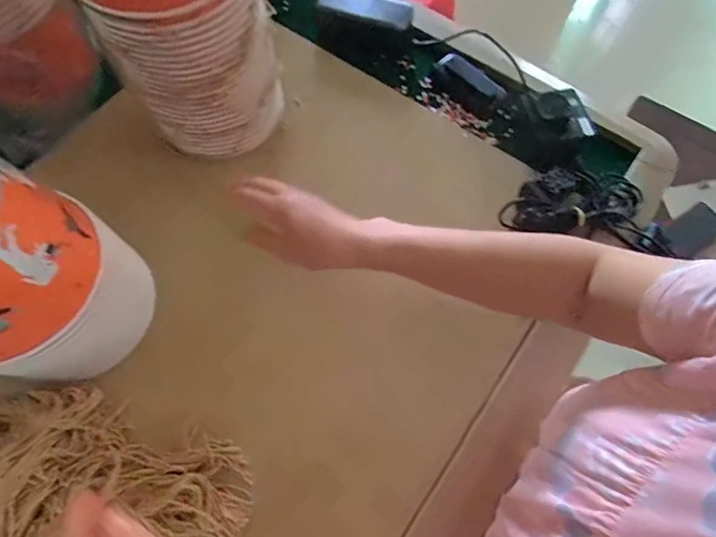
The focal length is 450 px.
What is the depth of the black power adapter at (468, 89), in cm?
60.1
